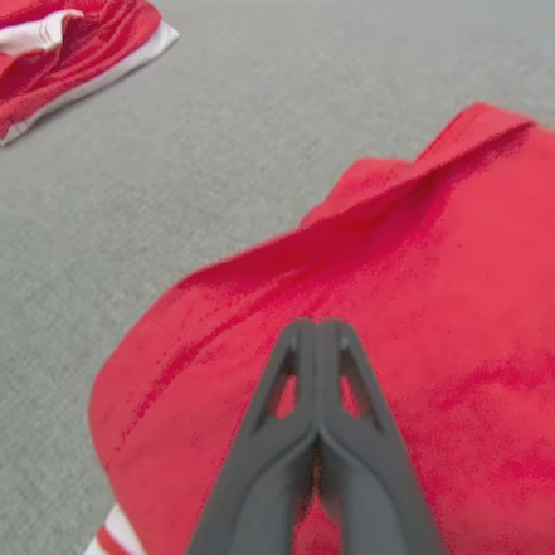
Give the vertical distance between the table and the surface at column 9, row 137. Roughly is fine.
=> Its height is 0.00 meters.
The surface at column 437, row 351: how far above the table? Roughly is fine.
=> It's 0.03 meters up.
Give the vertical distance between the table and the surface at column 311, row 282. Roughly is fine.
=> It's 0.03 meters up.
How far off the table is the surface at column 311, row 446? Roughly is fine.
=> Its height is 0.06 meters.
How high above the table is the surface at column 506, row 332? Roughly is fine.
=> Its height is 0.03 meters.
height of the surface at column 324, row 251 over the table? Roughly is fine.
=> It's 0.03 meters up.
